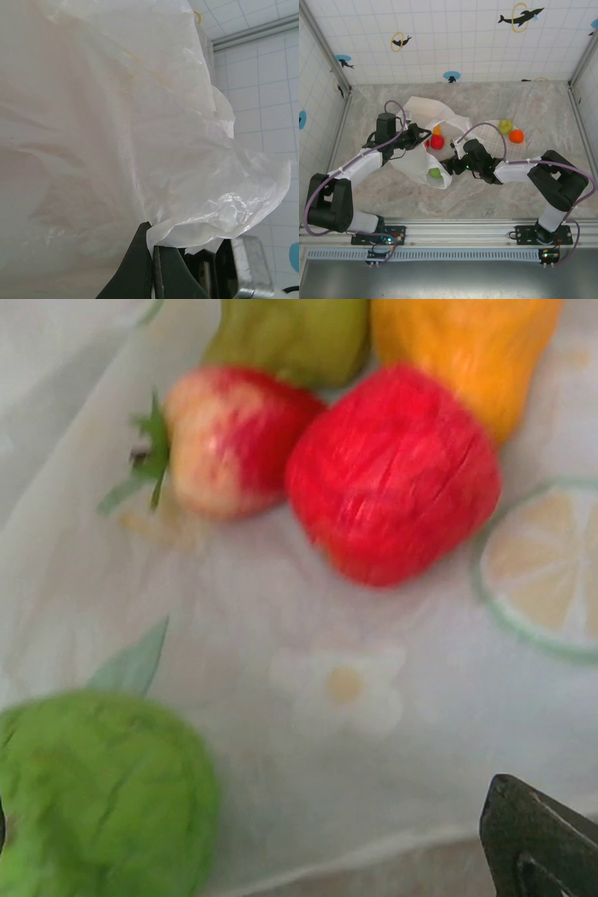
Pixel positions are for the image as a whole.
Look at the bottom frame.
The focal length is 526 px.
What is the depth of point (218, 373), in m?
0.189
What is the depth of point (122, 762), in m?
0.122
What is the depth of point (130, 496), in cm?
24.0
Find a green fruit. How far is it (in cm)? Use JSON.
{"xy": [81, 814], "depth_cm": 11.1}
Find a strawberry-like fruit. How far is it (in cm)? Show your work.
Location: (228, 437)
Edges: (195, 511), (259, 372)
Size in the image = sqrt((259 - 195)^2 + (511 - 372)^2) = 153 px
True size: about 5.5 cm
Distance from the camera = focal length * true size / size in the image = 526 * 5.5 / 153 = 18.9 cm
